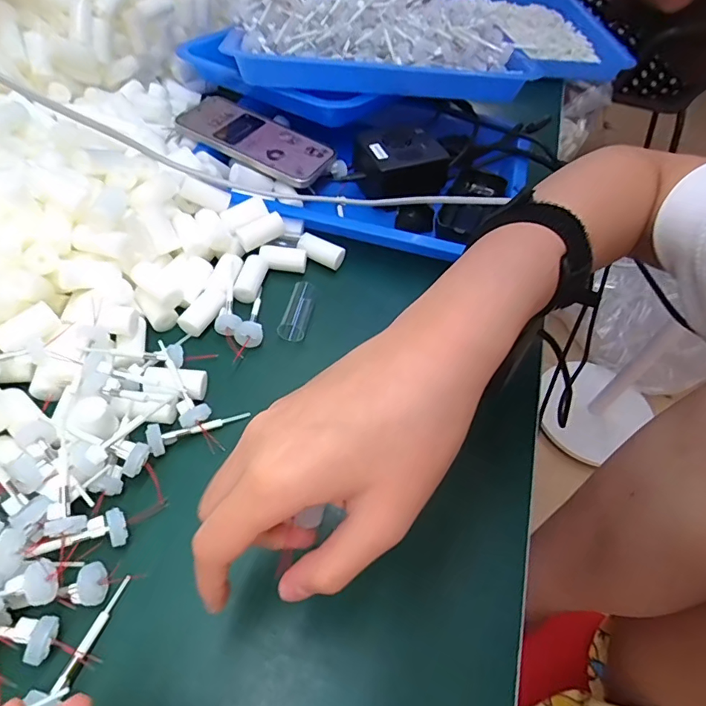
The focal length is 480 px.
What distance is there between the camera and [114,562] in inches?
10.66

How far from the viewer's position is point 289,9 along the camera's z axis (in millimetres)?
538

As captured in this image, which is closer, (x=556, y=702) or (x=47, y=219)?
(x=47, y=219)

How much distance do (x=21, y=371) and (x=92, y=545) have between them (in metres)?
0.135

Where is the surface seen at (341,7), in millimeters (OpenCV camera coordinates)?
(-13, -394, 541)

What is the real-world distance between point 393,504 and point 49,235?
0.340m

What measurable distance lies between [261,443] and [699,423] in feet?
0.769

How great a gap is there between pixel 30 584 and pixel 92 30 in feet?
1.722

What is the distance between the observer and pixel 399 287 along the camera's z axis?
43.0cm

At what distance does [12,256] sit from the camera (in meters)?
0.337

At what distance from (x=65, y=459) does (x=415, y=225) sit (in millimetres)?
371

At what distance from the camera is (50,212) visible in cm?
36.1

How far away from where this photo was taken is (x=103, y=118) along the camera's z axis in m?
0.461

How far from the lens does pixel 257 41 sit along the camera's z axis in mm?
506

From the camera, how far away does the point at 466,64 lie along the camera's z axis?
0.536 m

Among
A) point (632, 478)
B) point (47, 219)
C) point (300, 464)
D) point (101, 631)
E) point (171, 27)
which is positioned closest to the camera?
point (300, 464)

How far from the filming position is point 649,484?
279mm

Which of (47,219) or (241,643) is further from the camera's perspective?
(47,219)

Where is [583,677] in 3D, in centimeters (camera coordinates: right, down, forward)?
(24.3, 34.3, 50.3)

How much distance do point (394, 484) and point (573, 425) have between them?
1209mm

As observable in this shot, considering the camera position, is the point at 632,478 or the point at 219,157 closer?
the point at 632,478

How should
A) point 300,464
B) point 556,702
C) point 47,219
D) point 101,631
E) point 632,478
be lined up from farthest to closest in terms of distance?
point 556,702
point 47,219
point 632,478
point 101,631
point 300,464

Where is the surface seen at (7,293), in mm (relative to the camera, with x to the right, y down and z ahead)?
(-233, -40, 321)
